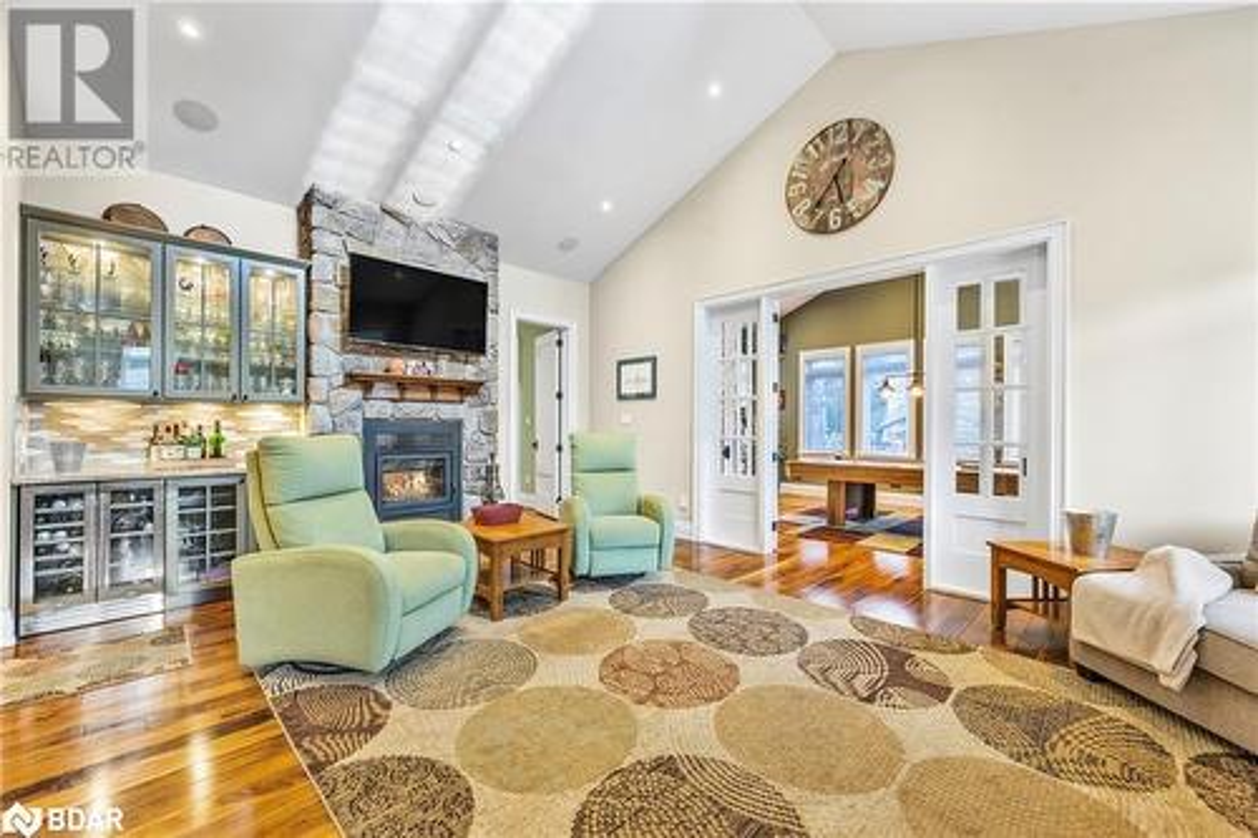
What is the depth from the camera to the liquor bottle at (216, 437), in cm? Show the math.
Edge pixels: (218, 420), (214, 459)
Actual span parallel to the image plane ≈ 27.0 cm
Apparent span = √((218 − 214)² + (459 − 420)²) = 39 px
Focal length ≈ 540 px
Distance from the camera = focal length × actual span ÷ apparent span = 540 × 27.0 ÷ 39 = 373.8 cm
